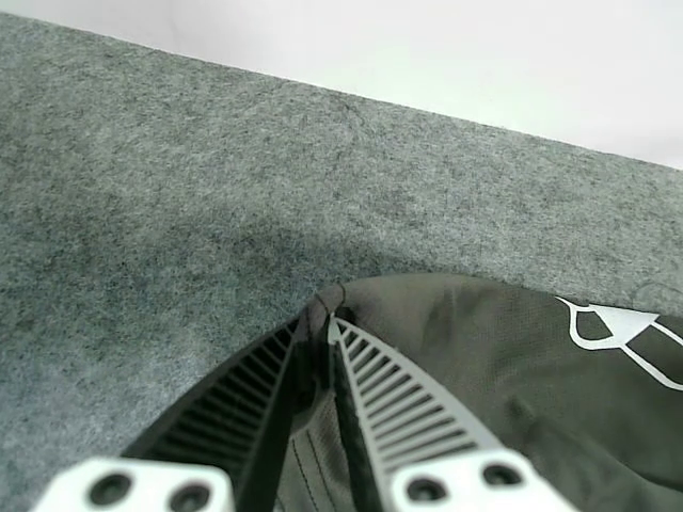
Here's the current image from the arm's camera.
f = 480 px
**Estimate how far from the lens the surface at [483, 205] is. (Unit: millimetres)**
It's roughly 214 mm from the lens.

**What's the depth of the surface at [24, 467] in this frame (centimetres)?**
Maybe 15.4 cm.

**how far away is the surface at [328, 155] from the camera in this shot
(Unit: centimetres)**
Somewhere near 20.7 cm.

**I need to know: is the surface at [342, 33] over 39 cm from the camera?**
no

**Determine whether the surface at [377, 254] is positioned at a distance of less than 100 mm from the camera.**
no

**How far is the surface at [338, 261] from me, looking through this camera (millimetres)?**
The depth is 194 mm.

